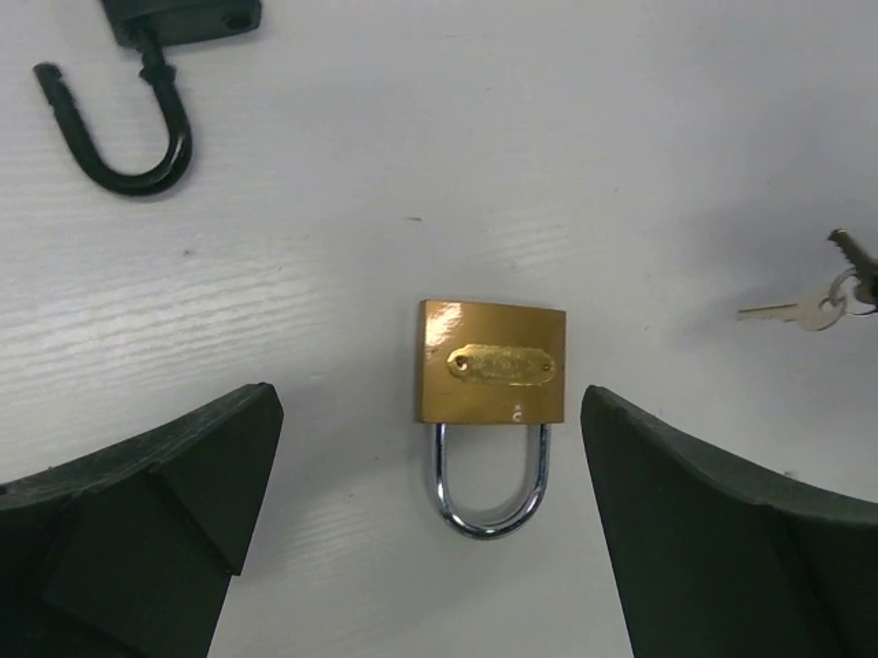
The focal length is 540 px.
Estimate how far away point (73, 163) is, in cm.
18.9
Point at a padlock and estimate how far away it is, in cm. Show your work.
Location: (494, 365)
Edges: (485, 539), (494, 305)
Span in the image = √((494 - 485)² + (539 - 305)²) = 234 px
True span ≈ 9.8 cm
Distance = focal length · true span / span in the image = 540 · 9.8 / 234 = 22.6 cm
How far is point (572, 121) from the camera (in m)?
0.262
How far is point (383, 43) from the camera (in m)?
0.231
